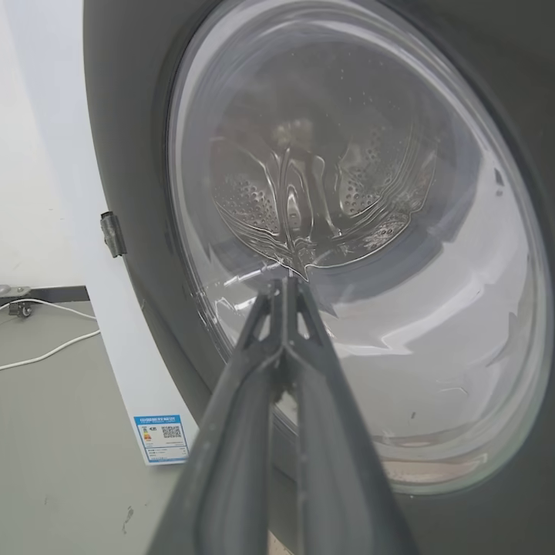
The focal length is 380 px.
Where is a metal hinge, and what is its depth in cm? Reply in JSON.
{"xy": [111, 222], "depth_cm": 38.7}
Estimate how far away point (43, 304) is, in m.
1.12
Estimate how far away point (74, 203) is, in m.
0.40
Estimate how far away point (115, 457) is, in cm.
66.9
